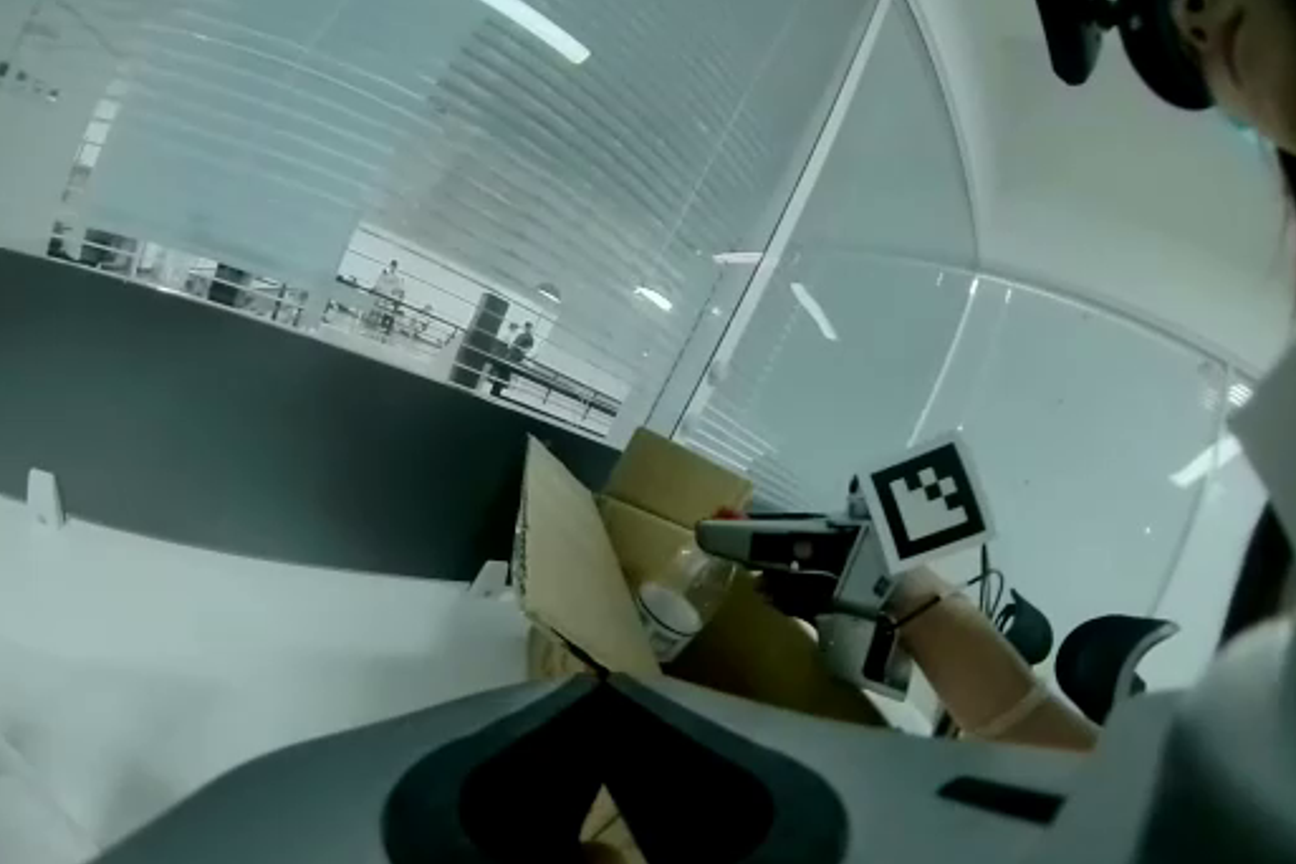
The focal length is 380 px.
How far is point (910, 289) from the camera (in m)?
0.841
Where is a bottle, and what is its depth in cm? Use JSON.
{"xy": [678, 600], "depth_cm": 29.3}
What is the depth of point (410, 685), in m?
0.317
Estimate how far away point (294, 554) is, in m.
0.356
